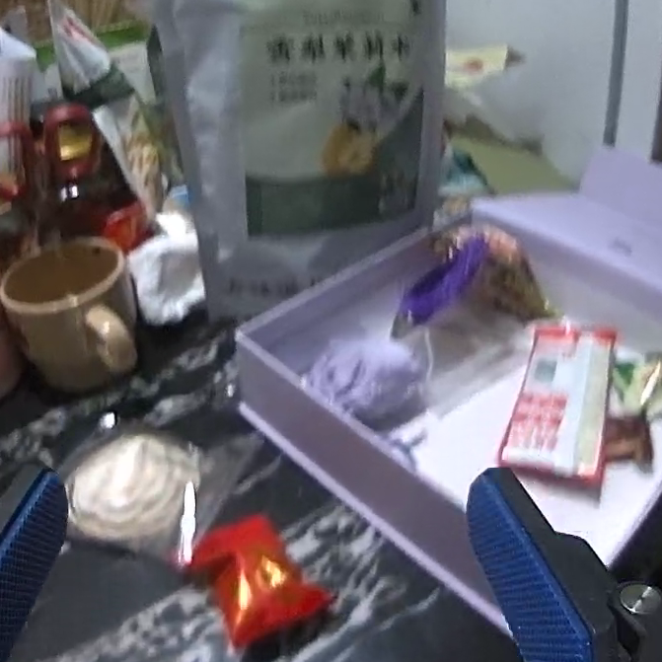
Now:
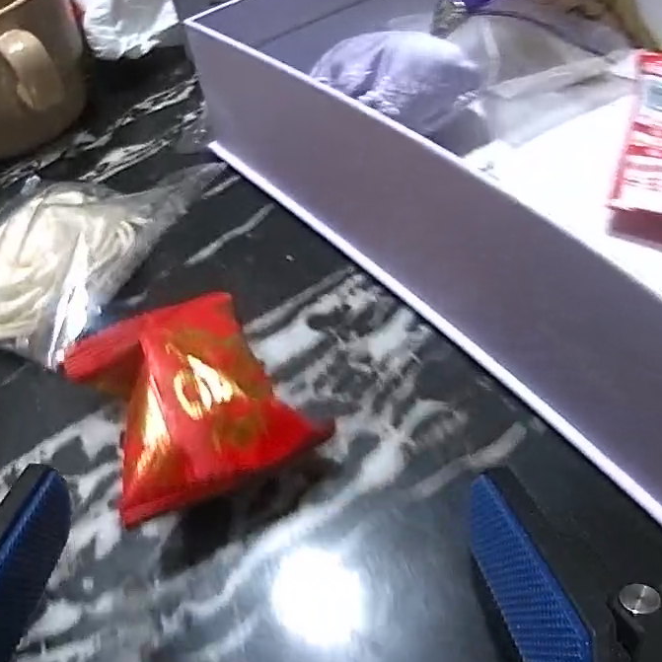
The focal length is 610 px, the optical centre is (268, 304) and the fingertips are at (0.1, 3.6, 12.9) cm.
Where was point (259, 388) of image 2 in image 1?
[295, 573]
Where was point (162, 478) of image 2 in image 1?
[251, 624]
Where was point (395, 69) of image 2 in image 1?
[367, 376]
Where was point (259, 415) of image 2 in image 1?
[298, 589]
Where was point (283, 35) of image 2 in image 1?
[291, 334]
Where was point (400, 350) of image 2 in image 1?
[368, 550]
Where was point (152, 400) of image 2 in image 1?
[243, 584]
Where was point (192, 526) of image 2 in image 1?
[257, 651]
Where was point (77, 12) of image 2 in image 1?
[133, 282]
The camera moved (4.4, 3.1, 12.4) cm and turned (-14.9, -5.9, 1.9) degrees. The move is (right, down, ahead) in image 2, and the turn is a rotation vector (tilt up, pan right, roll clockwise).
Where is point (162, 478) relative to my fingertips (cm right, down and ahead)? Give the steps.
Match in image 1: (251, 624)
Lens distortion: noticeable, but triangulation still works here
Without the rotation = (251, 624) rotated by (14.9, 5.9, -1.9) degrees = (320, 442)
Parallax in x = 320 - 162 = 158 px
Pixels from centre = 320 - 268 = 52 px
Depth = (focal length * move right - pixels from centre * move ahead) / parallax = (610 * 4.4 - 52 * 12.4) / 158 = (2684 - 644.8) / 158 = 2039.2 / 158 = 12.9 cm
Right of the camera = (x - centre x) * depth / focal length = (162 - 268) * 12.9 / 610 = -2.2 cm
Down from the camera = (y - centre y) * depth / focal length = (478 - 304) * 12.9 / 610 = 3.7 cm
From the fingertips = (right, down, depth) - fingertips = (-2.2, 3.7, 12.9) - (0.1, 3.6, 12.9) = (-2.3, 0.1, 0.0) cm
Would closing now pinch that exact spot? maybe
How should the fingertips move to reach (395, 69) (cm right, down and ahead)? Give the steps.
Match in image 1: (367, 376)
Lens distortion: too large to triangulate
Depth by eye ≈ 18.8 cm
Right of the camera ≈ 4.2 cm
Down from the camera ≈ -7.8 cm
From the fingertips = (right, down, depth) - fingertips = (4.2, -7.8, 18.8) - (0.1, 3.6, 12.9) = (4.1, -11.4, 5.9) cm
Would closing now pinch that exact spot? no
